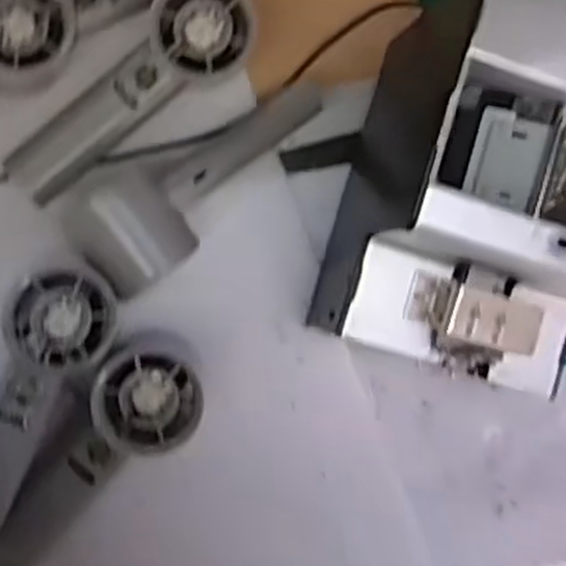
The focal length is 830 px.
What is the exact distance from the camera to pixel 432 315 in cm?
43.5

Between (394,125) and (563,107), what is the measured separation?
122 millimetres

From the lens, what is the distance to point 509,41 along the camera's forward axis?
37.9 cm

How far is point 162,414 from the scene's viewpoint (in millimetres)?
438

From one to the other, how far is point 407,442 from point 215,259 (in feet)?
0.527

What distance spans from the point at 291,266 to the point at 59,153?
0.149 metres

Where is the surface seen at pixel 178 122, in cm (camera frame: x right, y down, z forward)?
(-6.7, -10.2, 52.2)

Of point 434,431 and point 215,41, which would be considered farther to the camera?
point 434,431

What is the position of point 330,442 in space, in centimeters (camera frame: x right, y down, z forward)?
(2.8, 9.3, 49.4)

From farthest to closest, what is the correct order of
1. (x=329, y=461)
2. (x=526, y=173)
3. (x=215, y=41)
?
1. (x=329, y=461)
2. (x=215, y=41)
3. (x=526, y=173)

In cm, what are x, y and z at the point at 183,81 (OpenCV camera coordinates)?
(-5.4, -11.0, 44.7)

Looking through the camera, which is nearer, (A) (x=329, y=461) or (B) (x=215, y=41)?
(B) (x=215, y=41)

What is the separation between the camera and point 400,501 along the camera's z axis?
497 mm

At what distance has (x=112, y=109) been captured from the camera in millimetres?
448

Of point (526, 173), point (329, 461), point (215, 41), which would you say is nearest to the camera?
point (526, 173)

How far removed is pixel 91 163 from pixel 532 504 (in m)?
0.341

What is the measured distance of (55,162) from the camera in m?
0.450

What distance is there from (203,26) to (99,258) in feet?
0.449

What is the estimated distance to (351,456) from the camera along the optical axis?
497 millimetres

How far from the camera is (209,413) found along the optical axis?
49.2cm

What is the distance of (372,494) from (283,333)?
4.21 inches

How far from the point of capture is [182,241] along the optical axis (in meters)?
0.443

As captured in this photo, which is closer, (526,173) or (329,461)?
(526,173)
